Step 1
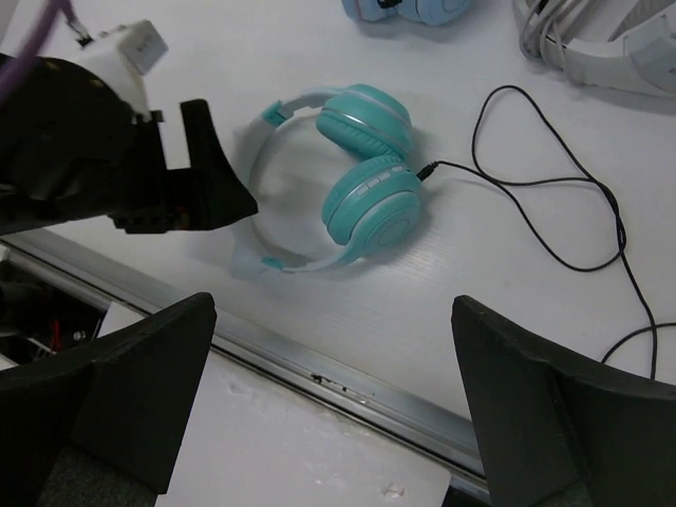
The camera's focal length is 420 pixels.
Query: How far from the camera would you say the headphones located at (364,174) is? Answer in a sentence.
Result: The distance from the camera to the headphones located at (364,174) is 329 millimetres.
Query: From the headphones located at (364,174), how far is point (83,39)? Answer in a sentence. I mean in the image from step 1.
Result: The 3D distance between the headphones located at (364,174) and point (83,39) comes to 224 millimetres.
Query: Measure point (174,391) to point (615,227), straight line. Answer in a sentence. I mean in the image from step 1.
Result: Between point (174,391) and point (615,227), the distance is 351 millimetres.
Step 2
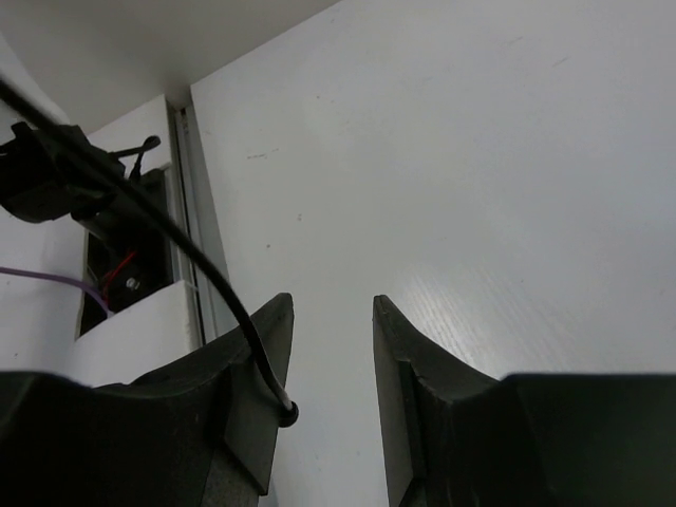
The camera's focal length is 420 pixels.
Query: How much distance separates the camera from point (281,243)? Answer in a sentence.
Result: The distance between the lens and point (281,243) is 389 millimetres.
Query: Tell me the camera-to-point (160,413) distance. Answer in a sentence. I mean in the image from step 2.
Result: Relative to the camera, point (160,413) sits at a depth of 48 millimetres.
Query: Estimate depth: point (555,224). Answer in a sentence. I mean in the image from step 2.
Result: Relative to the camera, point (555,224) sits at a depth of 303 millimetres.
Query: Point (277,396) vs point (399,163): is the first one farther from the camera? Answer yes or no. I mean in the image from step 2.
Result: No
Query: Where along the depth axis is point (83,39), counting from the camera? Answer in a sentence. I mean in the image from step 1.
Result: The distance between the lens and point (83,39) is 293 millimetres.
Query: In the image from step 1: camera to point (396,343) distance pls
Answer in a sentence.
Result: Point (396,343) lies at roughly 376 millimetres from the camera.
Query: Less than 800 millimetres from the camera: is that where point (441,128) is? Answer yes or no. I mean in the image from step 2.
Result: Yes
